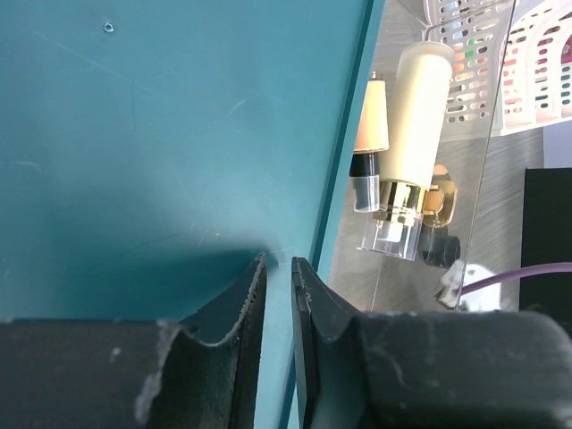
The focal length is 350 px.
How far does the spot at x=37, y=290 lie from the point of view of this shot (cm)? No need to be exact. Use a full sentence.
The distance between the lens and the spot at x=37, y=290 is 11 cm.

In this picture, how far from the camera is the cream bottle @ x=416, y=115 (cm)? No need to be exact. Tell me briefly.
The cream bottle @ x=416, y=115 is at a depth of 26 cm.

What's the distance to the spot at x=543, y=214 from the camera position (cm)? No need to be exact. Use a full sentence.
Looking through the camera, the spot at x=543, y=214 is about 61 cm away.

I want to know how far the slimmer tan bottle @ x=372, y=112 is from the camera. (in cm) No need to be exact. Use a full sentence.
Looking through the camera, the slimmer tan bottle @ x=372, y=112 is about 24 cm away.

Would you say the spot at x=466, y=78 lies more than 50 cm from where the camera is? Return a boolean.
false

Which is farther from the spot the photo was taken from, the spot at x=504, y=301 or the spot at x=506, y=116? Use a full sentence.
In terms of distance to the camera, between the spot at x=504, y=301 and the spot at x=506, y=116 the larger belongs to the spot at x=504, y=301.

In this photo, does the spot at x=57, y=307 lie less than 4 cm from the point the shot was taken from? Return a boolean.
false

